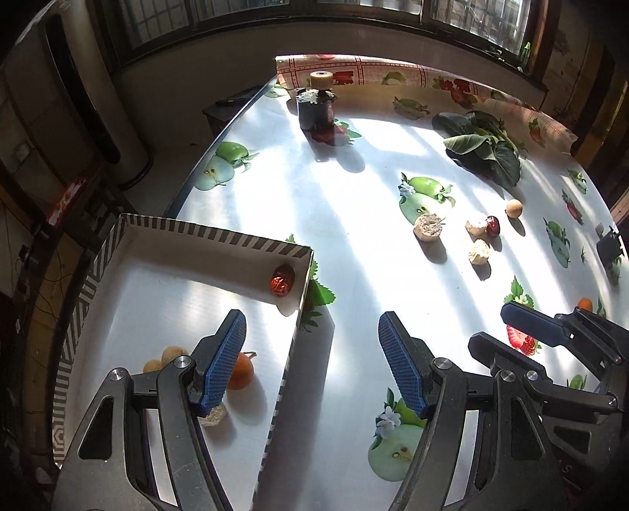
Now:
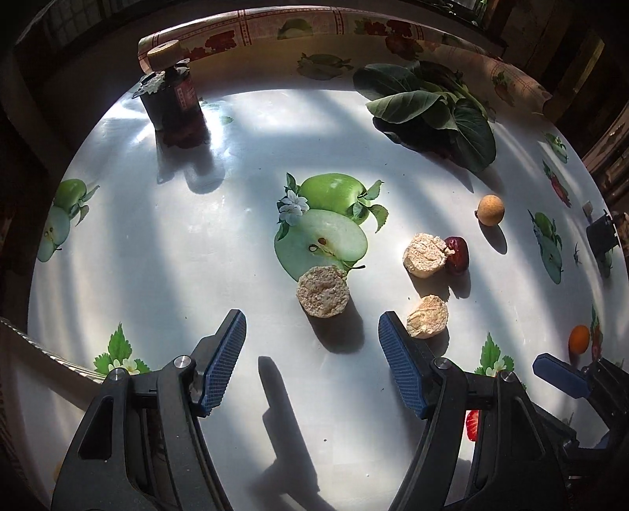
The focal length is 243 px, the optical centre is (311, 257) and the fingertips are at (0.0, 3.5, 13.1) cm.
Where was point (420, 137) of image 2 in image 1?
[473, 164]
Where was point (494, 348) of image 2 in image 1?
[519, 286]
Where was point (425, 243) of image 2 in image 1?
[476, 216]
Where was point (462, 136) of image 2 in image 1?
[498, 164]
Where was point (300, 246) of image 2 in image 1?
[412, 209]
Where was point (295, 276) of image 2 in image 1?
[411, 222]
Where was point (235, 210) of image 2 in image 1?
[374, 186]
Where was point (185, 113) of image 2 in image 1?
[329, 123]
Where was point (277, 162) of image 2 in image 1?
[395, 165]
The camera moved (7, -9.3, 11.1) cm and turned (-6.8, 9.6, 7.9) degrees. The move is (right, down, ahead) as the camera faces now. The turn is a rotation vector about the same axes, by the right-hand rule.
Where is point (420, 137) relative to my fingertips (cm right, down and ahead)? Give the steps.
In image 1: (473, 164)
Lens distortion: too large to triangulate
Depth ≈ 19.8 cm
Right of the camera ≈ 10.5 cm
Down from the camera ≈ -11.6 cm
Offset = (right, down, depth) − fingertips = (10.5, -11.6, 19.8) − (0.0, 3.5, 13.1) = (10.5, -15.1, 6.7) cm
If I closed now, would that point be between the fingertips? no
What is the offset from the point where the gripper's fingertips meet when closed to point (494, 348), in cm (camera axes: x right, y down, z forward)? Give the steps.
In image 1: (519, 286)
Lens distortion: too large to triangulate
Depth ≈ 13.7 cm
Right of the camera ≈ 14.0 cm
Down from the camera ≈ 7.0 cm
Offset = (right, down, depth) − fingertips = (14.0, 7.0, 13.7) − (0.0, 3.5, 13.1) = (14.0, 3.5, 0.6) cm
If I closed now, would that point be between the fingertips? no
